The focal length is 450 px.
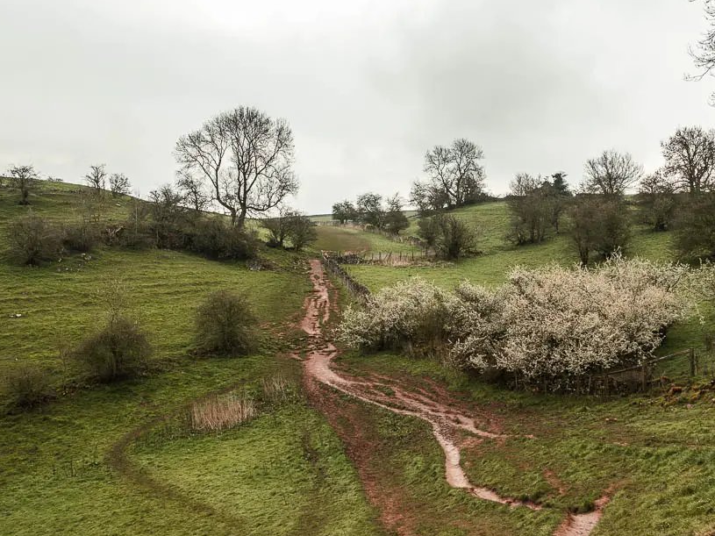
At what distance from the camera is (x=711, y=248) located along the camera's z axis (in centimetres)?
3641

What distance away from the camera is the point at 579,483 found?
13.3 meters

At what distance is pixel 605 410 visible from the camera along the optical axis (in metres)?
19.1

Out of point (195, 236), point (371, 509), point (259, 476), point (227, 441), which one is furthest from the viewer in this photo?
point (195, 236)

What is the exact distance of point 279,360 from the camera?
1418 inches

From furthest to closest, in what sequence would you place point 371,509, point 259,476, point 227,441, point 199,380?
1. point 199,380
2. point 227,441
3. point 259,476
4. point 371,509

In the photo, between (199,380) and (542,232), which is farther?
(542,232)

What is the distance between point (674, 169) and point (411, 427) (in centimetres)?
5571

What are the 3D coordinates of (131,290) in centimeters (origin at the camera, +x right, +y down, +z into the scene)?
(-2236, 230, 4506)

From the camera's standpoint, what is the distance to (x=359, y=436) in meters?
23.1

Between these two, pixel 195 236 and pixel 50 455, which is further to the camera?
pixel 195 236

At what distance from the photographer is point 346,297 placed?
51.3 metres

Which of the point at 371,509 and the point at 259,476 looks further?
the point at 259,476

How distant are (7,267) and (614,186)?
86.2 meters

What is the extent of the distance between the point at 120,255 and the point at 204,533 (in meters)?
46.2

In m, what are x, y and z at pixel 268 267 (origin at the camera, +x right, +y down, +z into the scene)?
(-12.11, -0.06, 62.14)

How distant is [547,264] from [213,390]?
39.8m

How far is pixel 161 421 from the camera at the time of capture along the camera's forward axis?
26.7 meters

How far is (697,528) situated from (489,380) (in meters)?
17.0

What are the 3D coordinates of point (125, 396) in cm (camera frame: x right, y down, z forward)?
(-1511, 841, 2948)

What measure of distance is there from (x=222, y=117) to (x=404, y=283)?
42.6m

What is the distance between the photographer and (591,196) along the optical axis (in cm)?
6837

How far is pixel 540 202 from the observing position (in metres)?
67.0
